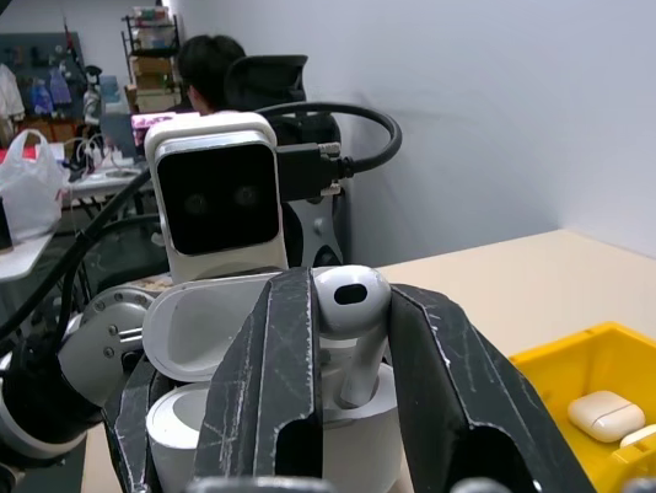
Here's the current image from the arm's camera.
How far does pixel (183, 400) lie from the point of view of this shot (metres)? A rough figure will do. 0.12 metres from the camera.
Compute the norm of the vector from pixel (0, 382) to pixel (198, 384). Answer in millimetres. Straight line: 189 millimetres.
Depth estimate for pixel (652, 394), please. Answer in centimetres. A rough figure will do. Approximately 37 centimetres.
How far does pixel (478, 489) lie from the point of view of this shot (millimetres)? About 51 millimetres from the camera.
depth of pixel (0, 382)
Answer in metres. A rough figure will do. Depth: 0.25 metres.
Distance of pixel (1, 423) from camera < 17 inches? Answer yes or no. yes
